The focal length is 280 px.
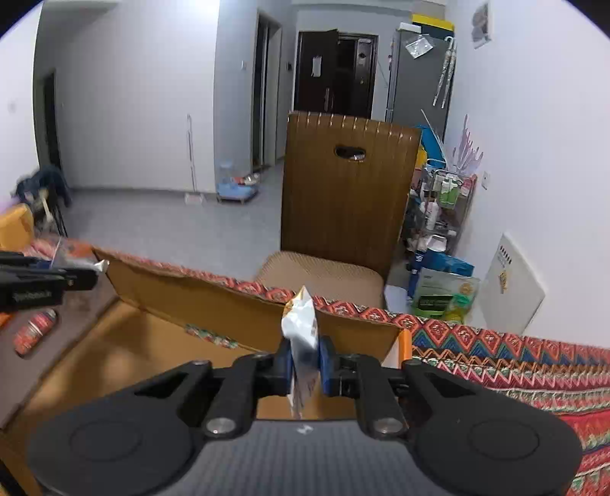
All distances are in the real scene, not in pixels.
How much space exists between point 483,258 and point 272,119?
10.800 ft

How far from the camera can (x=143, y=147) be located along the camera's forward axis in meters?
2.377

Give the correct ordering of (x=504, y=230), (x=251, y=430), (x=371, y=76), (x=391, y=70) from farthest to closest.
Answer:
(x=371, y=76), (x=391, y=70), (x=504, y=230), (x=251, y=430)

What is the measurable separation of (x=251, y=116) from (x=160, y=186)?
4.238 ft

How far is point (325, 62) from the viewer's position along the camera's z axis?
125.69 inches

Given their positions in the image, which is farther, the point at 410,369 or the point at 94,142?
the point at 94,142

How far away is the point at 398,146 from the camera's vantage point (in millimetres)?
727

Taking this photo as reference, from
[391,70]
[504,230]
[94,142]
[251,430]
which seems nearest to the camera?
[251,430]

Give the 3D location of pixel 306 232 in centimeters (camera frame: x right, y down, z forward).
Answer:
(0.0, -13.5, 89.4)

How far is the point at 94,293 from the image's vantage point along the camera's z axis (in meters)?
0.250

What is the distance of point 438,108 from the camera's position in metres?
2.030

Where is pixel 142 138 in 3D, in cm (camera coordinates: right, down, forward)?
(-169.5, -141.3, 232.4)

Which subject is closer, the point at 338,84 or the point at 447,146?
the point at 447,146

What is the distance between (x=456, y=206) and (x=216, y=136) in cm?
207.4

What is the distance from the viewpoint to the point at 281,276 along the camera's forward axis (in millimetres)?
825

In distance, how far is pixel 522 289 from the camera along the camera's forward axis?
2.517 feet

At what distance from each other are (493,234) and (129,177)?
3379 mm

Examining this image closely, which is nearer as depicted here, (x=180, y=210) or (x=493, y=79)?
(x=493, y=79)

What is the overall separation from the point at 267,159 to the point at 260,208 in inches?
61.85

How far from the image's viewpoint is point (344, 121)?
2.468 feet

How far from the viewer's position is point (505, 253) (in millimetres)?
930

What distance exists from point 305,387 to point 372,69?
4.506 metres

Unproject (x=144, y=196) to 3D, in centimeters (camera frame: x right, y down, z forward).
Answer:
(-176.8, -86.4, 264.9)
